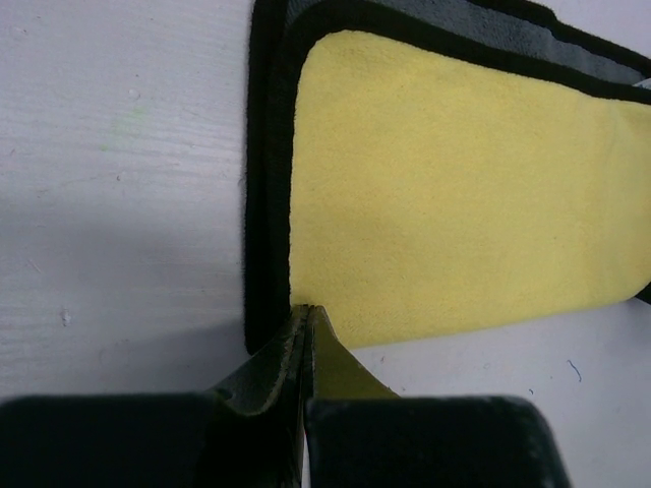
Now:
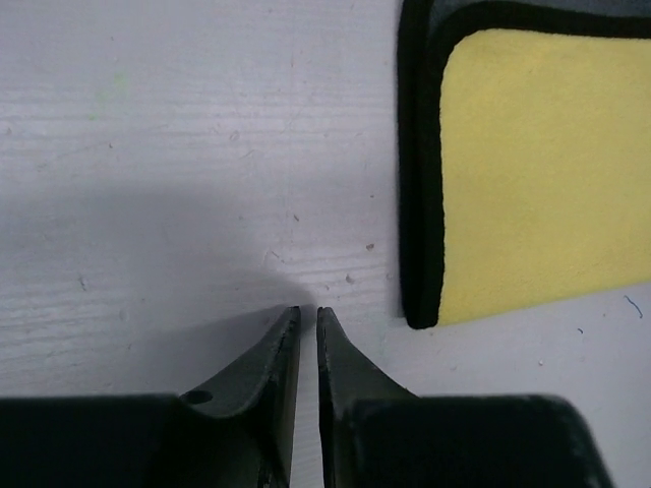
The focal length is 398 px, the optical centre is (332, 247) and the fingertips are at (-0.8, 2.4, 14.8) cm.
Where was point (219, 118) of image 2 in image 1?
[229, 163]
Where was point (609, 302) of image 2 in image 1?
[555, 365]
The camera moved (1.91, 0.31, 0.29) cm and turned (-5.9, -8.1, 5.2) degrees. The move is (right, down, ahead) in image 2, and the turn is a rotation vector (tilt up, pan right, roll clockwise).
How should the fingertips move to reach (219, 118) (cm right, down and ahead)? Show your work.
Match in image 1: (229, 163)
Lens distortion: small
Corrected for the turn = (229, 163) rotated by (5.9, 8.1, -5.2) degrees = (276, 129)
Disparity in x = 276 - 219 = 57 px
Pixels from centre = 276 - 332 = -56 px
Depth = (focal length * move right - pixels from centre * move ahead) / disparity = (398 * 1.91 - (-56) * 0.29) / 57 = (760.18 - (-16.24)) / 57 = 776.42 / 57 = 13.6 cm
Right of the camera = (x - centre x) * depth / focal length = (219 - 332) * 13.6 / 398 = -3.9 cm
Down from the camera = (y - centre y) * depth / focal length = (118 - 247) * 13.6 / 398 = -4.4 cm
Offset = (right, down, depth) - fingertips = (-3.9, -4.4, 13.6) - (-0.8, 2.4, 14.8) = (-3.1, -6.8, -1.2) cm
If I closed now, would that point be between the fingertips? no
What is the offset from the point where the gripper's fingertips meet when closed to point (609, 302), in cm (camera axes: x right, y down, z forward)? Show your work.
Match in image 1: (555, 365)
Lens distortion: small
Corrected for the turn = (555, 365) rotated by (5.9, 8.1, -5.2) degrees = (638, 306)
Disparity in x = 638 - 609 = 29 px
Pixels from centre = 638 - 332 = 306 px
Depth = (focal length * move right - pixels from centre * move ahead) / disparity = (398 * 1.91 - 306 * 0.29) / 29 = (760.18 - 88.74) / 29 = 671.44 / 29 = 23.2 cm
Right of the camera: about 16.5 cm
Down from the camera: about 3.2 cm
Offset = (right, down, depth) - fingertips = (16.5, 3.2, 23.2) - (-0.8, 2.4, 14.8) = (17.3, 0.8, 8.4) cm
If I closed now, would that point be between the fingertips? no
